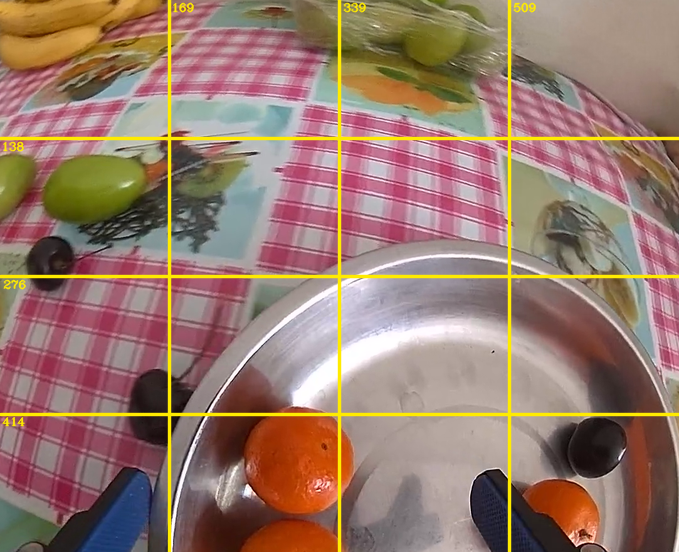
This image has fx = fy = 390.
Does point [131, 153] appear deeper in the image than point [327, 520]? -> Yes.
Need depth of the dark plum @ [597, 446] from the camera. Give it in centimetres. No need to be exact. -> It's about 13 cm away.
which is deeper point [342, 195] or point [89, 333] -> It would be point [342, 195].
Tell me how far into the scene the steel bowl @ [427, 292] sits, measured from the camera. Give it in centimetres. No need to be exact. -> About 15 cm from the camera.
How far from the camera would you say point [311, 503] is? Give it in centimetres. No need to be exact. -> I'd estimate 10 cm.
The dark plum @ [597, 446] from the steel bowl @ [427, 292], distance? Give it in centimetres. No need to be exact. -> They're about 11 cm apart.
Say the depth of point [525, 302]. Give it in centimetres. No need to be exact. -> Close to 16 cm.
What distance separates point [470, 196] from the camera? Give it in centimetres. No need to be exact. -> Looks like 21 cm.
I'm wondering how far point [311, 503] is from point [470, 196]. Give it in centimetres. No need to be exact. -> Straight line: 18 cm.
